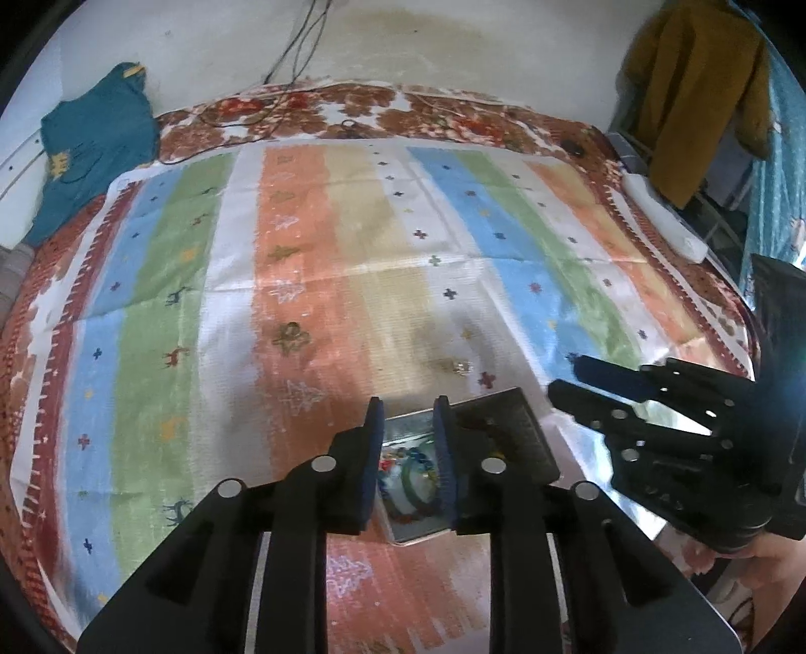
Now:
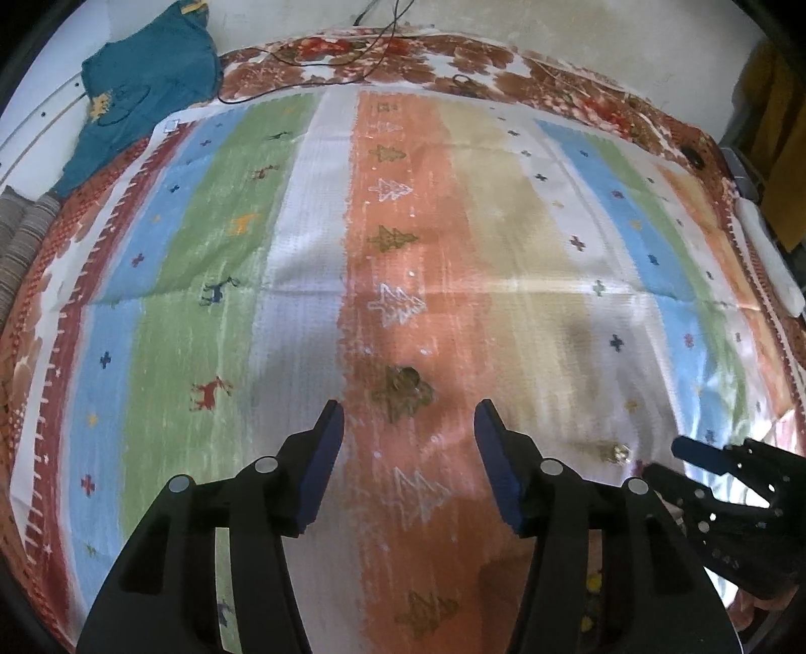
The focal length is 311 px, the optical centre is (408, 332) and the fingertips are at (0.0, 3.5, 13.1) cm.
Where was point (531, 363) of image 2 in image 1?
[377, 313]
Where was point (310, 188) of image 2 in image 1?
[231, 227]
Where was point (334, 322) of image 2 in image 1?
[249, 305]
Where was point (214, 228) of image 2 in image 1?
[169, 259]
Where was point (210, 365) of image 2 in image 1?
[174, 340]
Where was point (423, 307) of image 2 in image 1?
[303, 289]
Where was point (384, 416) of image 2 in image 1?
[280, 352]
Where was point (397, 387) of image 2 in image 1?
[287, 335]
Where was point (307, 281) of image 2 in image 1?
[231, 283]
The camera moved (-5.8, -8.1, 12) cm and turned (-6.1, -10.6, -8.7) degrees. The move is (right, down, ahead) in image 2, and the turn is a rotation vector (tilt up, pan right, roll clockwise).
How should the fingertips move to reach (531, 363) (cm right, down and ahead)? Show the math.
Match in image 1: (377, 313)
Lens distortion: too large to triangulate
Estimated depth ≈ 22.0 cm
Right of the camera ≈ 9.2 cm
Down from the camera ≈ 2.4 cm
Offset = (right, down, depth) − fingertips = (9.2, 2.4, 22.0) − (0.0, 3.5, 13.1) = (9.2, -1.1, 8.9) cm
Between the fingers? no
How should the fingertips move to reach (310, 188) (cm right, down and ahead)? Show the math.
Match in image 1: (231, 227)
Lens distortion: too large to triangulate
Estimated depth ≈ 27.4 cm
Right of the camera ≈ -9.8 cm
Down from the camera ≈ -14.3 cm
Offset = (right, down, depth) − fingertips = (-9.8, -14.3, 27.4) − (0.0, 3.5, 13.1) = (-9.8, -17.8, 14.3) cm
Between the fingers? no
